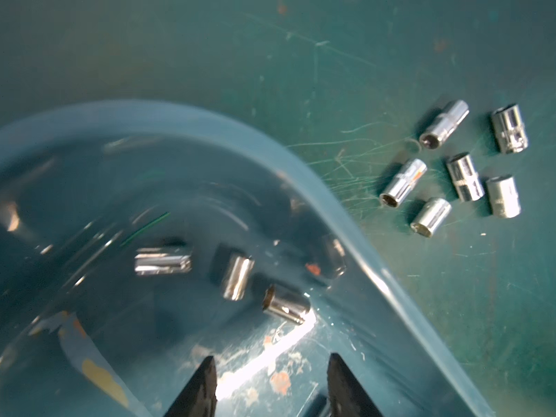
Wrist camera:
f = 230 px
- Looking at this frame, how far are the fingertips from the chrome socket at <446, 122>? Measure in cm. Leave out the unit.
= 14.3
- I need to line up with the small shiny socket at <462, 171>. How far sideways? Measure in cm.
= 11.0 right
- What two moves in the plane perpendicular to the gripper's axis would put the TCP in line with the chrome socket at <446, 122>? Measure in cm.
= 9.7 right / 7.3 up
